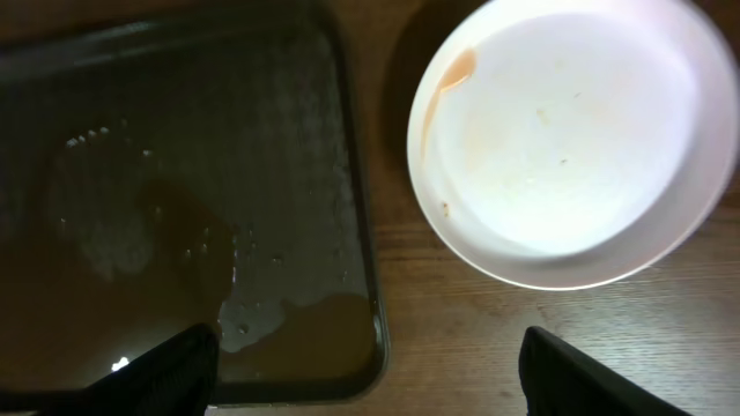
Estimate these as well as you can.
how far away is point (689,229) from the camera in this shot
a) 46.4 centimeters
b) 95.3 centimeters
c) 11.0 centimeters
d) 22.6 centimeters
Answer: d
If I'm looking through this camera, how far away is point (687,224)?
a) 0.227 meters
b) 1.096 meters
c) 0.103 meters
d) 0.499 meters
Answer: a
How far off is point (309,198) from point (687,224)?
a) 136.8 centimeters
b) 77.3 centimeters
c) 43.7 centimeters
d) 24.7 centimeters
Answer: d
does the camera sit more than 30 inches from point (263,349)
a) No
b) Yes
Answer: a
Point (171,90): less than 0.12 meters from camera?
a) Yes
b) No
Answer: b
